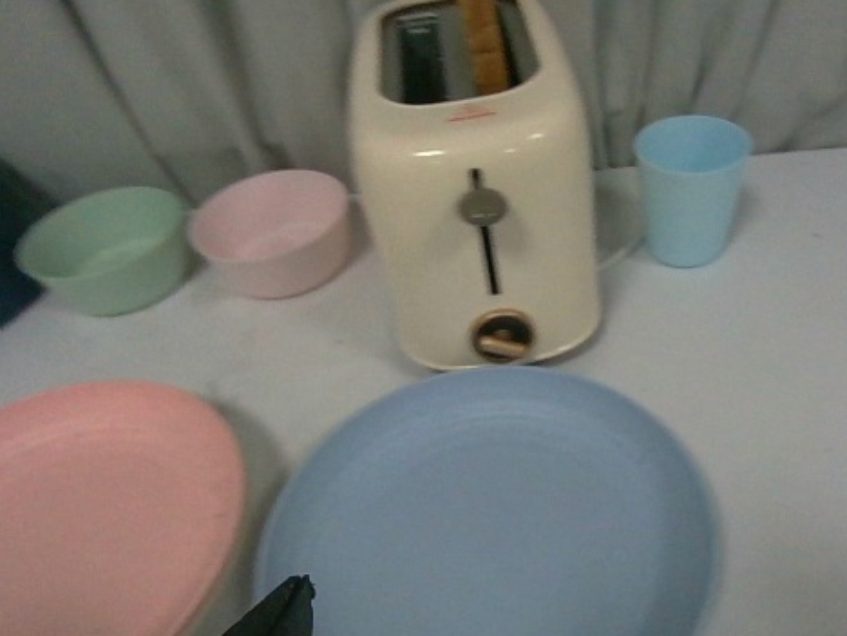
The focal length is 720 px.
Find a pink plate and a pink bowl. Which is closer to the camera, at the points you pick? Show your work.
Pink plate: at (95, 499), depth ≈ 42.4 cm
Pink bowl: at (272, 232), depth ≈ 58.1 cm
Depths: 42.4 < 58.1
Answer: pink plate
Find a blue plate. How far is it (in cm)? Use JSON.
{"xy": [502, 531], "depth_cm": 38.3}
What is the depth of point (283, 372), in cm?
48.8
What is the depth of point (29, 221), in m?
0.57
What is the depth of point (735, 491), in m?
0.39
